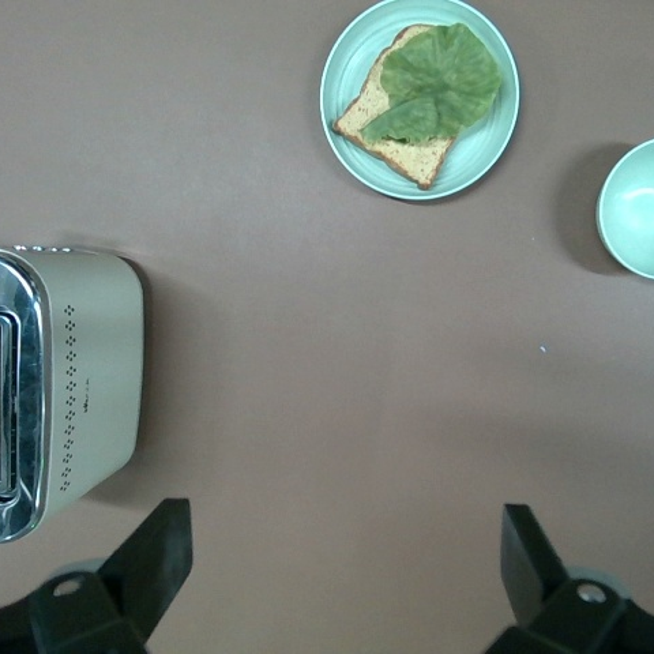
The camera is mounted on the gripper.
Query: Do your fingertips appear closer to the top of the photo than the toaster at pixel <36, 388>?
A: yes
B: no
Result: B
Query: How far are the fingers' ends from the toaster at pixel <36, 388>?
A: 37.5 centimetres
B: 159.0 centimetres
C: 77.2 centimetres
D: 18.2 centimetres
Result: A
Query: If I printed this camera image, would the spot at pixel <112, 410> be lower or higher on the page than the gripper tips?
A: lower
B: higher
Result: B
